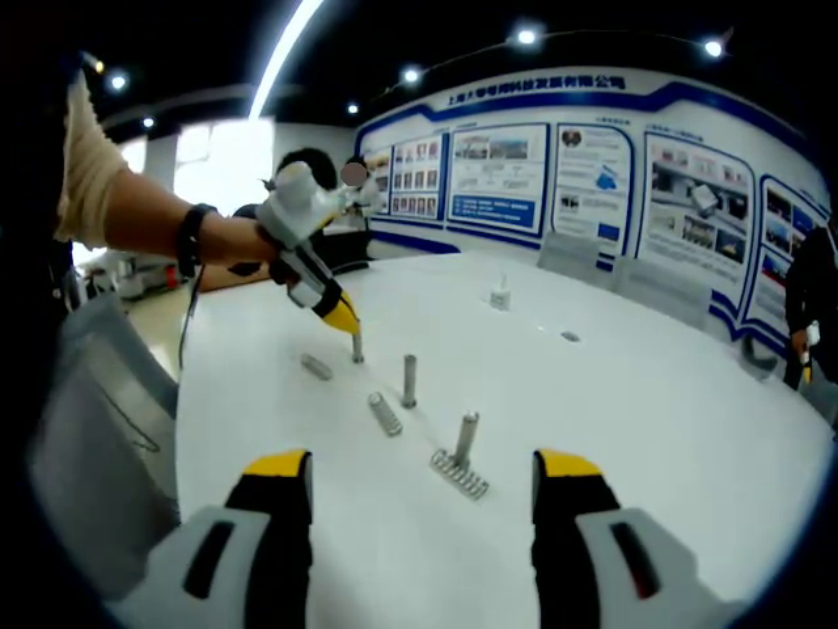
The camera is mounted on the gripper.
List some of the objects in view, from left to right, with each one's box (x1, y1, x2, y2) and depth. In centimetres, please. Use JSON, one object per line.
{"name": "metal spring", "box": [301, 354, 333, 380], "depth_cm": 30.9}
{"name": "metal spring", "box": [368, 392, 402, 436], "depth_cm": 24.3}
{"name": "blue white poster board", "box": [390, 135, 445, 220], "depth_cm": 311.8}
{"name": "metal spring", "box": [431, 449, 488, 501], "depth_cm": 18.8}
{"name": "blue white poster board", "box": [448, 124, 549, 235], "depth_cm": 225.7}
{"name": "small white bottle", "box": [490, 274, 511, 311], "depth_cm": 54.4}
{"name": "gray chair", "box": [537, 232, 613, 290], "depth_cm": 181.6}
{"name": "blue white poster board", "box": [553, 123, 634, 256], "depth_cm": 159.1}

